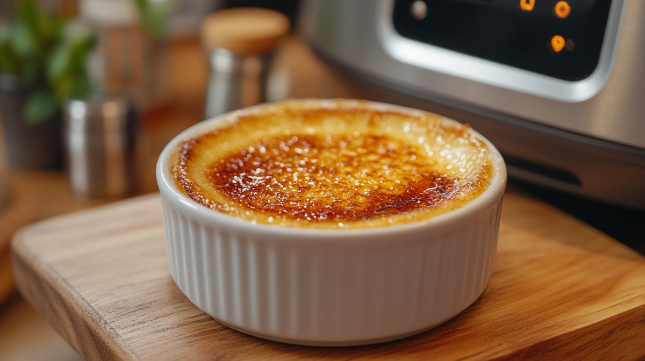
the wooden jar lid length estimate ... 43 mm
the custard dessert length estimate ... 104 mm
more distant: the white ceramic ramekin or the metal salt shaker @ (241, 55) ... the metal salt shaker
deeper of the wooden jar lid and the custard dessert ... the wooden jar lid
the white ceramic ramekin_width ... 91 mm
